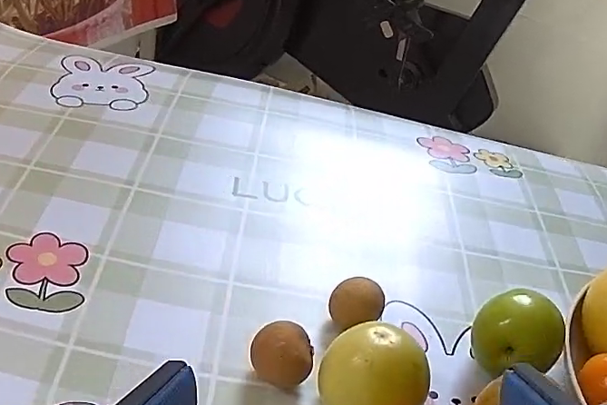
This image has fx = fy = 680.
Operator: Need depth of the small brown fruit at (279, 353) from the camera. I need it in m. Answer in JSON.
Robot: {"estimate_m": 0.271}
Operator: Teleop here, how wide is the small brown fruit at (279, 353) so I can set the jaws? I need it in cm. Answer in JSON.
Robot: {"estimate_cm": 2.7}
